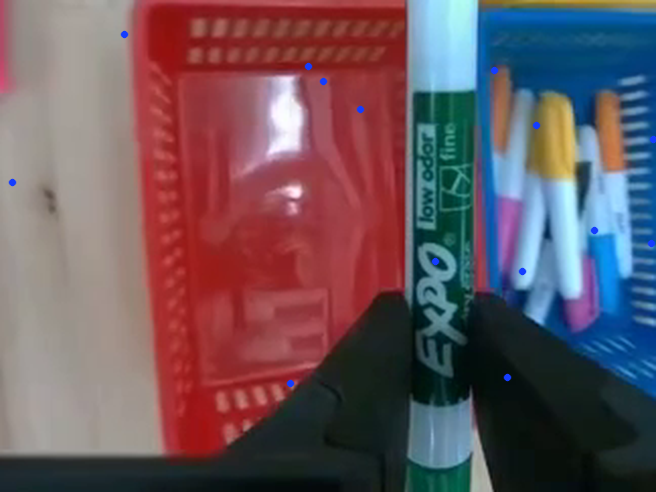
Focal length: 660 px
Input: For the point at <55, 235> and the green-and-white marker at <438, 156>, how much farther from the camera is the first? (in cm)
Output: 16 cm.
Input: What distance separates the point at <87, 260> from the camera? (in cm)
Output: 25 cm.
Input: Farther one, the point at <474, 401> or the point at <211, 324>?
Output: The point at <211, 324>.
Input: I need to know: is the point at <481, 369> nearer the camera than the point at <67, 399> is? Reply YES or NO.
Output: YES.
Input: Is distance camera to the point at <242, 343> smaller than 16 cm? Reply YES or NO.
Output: NO.
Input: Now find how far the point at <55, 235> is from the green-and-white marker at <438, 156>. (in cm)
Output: 20 cm.
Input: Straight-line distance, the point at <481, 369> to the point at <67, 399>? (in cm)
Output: 21 cm.
